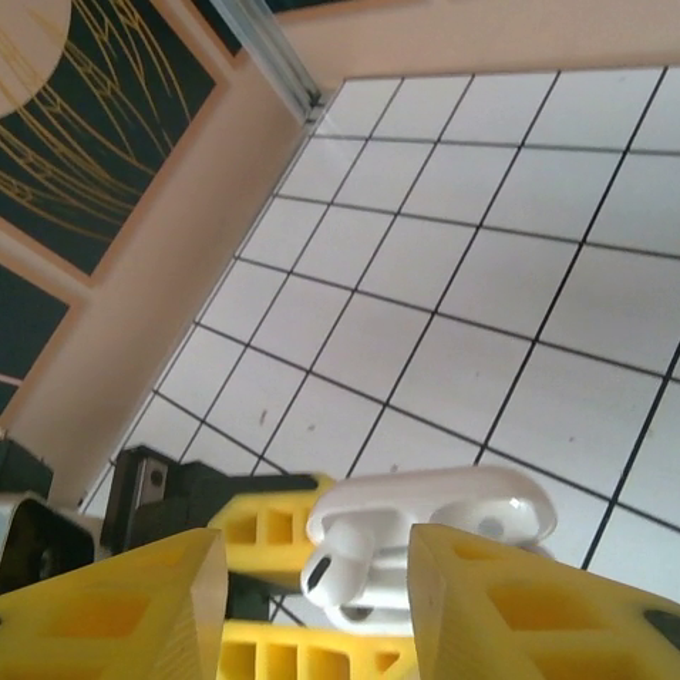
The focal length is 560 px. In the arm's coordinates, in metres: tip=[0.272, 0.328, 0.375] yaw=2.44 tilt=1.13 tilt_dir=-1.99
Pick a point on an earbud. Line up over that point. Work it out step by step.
Earbud: pixel (335, 575)
Spot straight below the gripper: (606, 674)
Error right in the picture ≈ -0.018 m
Error up in the picture ≈ 0.006 m
Picture right, in the arm's axes = (cos(yaw), sin(yaw)) = (cos(2.44), sin(2.44)) = (-0.764, 0.645)
Picture up, in the arm's axes = (-sin(yaw), cos(yaw)) = (-0.645, -0.764)
Move = error right × picture right + error up × picture up = -0.018 × (-0.764, 0.645) + 0.006 × (-0.645, -0.764) = (0.010, -0.016) m
New position = tip + move = (0.272, 0.328) + (0.010, -0.016) = (0.282, 0.312) m
Distance to move = √(0.010² + (-0.016)²) = 0.019 m
Lined up already (within 0.02 m)? 0.019 < 0.02, so yes
